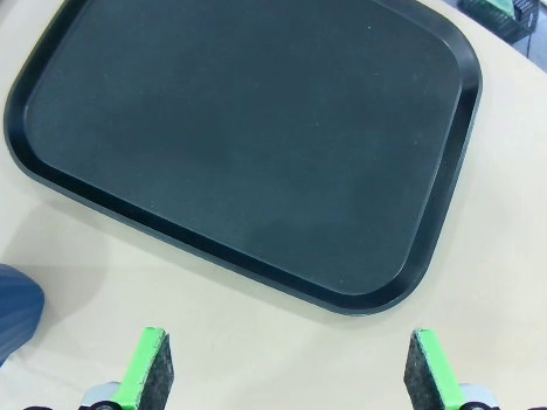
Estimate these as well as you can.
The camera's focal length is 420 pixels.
greater camera distance (the surface at <104, 396>, the surface at <263, 110>) = The surface at <263, 110>.
sensor-to-surface at <125, 50> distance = 30.4 cm.
the surface at <368, 259> depth estimate = 31.1 cm.
